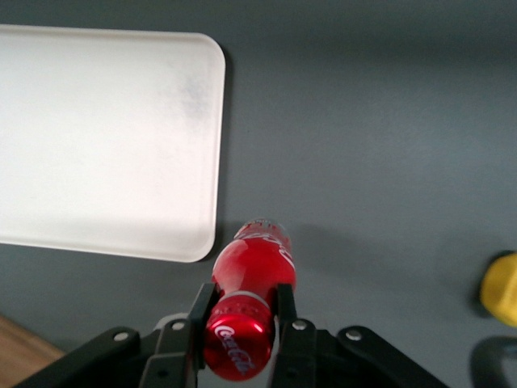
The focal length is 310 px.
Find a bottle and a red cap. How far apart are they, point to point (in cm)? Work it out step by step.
Bottle: at (255, 262), depth ~ 16.1 cm
Red cap: at (239, 331), depth ~ 11.2 cm
Gap across the image ~ 1.5 cm
Depth gap = 16.1 - 11.2 = 4.9 cm
Distance = sqrt(gap across the image**2 + depth gap**2) = sqrt(1.5**2 + 4.9**2) = 5.1 cm
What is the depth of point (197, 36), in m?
0.363
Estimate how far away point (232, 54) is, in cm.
36.5
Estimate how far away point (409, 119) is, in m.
0.356
